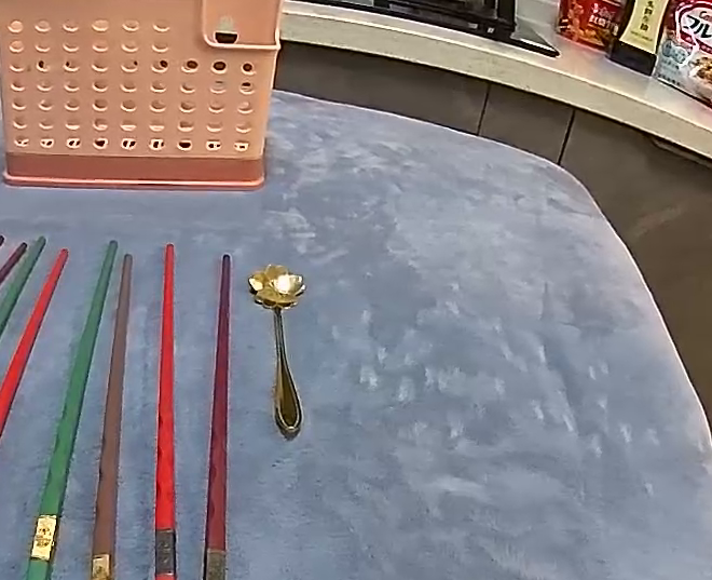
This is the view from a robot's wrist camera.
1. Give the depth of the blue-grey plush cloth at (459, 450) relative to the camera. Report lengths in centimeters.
29.4
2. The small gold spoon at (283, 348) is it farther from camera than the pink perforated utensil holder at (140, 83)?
No
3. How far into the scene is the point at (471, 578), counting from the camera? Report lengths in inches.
9.4
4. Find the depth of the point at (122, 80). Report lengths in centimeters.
40.7
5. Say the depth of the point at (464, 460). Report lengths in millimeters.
291
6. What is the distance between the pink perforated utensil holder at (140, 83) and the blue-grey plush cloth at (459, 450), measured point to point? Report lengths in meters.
0.301
